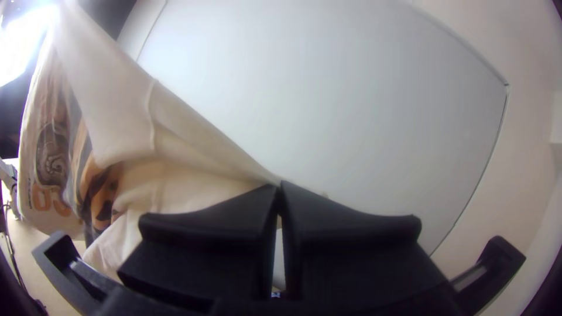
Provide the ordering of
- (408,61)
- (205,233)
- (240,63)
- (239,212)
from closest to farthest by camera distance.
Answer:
(205,233)
(239,212)
(408,61)
(240,63)

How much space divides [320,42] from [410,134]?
1.206 feet

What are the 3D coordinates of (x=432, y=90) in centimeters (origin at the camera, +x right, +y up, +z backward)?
(43.7, 12.7, -45.3)

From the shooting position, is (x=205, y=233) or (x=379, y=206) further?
(x=379, y=206)

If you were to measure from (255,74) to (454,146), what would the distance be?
2.179 ft

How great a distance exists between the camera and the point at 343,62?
1.708 ft

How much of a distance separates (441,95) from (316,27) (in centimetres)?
42.5

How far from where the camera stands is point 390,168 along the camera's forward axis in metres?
0.506

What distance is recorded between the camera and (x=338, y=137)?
546 millimetres

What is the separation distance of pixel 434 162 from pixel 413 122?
5.77 inches

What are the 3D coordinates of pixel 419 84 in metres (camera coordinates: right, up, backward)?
(0.393, 0.142, -0.463)

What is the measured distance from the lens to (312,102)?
0.558m

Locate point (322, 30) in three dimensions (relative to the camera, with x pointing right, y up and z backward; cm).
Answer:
(12.1, 30.2, -52.4)

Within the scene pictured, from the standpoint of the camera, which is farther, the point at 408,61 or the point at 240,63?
the point at 240,63

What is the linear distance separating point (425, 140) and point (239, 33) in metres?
0.671

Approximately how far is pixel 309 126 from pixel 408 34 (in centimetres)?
42.1

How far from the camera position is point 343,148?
1.784 ft

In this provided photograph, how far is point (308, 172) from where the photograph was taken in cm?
58.1

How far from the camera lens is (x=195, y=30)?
25.20 inches

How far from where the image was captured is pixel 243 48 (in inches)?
23.63

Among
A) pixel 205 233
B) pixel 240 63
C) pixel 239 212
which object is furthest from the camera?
pixel 240 63

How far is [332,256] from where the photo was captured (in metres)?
0.039

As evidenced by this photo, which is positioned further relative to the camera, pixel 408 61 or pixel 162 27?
pixel 162 27
